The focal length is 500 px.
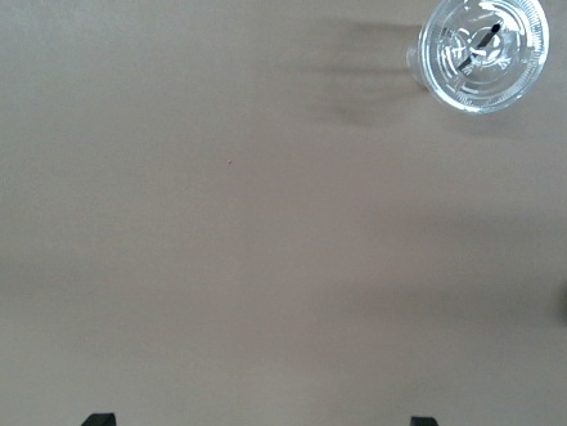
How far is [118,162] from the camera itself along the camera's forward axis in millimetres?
557

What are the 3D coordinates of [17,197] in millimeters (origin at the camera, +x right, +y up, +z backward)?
(-298, 17, -569)

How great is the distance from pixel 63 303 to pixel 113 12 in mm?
334

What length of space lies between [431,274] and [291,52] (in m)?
0.30

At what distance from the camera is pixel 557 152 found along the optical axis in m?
0.55

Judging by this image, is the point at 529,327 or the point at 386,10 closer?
the point at 386,10

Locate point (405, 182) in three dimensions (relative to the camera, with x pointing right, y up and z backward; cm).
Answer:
(13.7, 3.4, -55.7)

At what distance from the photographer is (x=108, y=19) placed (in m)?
0.52

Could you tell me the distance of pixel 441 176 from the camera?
0.56 meters

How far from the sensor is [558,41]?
51.9 centimetres

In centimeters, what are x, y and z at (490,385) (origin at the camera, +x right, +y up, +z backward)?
(26.8, -22.3, -61.9)

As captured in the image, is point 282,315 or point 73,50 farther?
point 282,315

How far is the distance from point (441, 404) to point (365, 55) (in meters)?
0.44

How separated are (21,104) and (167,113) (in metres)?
0.15

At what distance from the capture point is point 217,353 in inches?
24.13

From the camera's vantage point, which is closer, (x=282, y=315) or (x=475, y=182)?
(x=475, y=182)

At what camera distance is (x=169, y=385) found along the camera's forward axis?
626 mm

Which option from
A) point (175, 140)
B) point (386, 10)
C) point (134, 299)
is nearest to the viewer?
point (386, 10)

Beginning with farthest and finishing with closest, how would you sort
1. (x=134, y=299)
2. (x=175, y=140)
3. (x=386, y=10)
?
(x=134, y=299), (x=175, y=140), (x=386, y=10)

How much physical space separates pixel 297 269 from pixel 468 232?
0.669ft

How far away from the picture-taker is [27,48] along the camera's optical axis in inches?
20.86

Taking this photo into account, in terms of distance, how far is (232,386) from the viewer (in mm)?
624

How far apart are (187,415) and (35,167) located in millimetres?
354
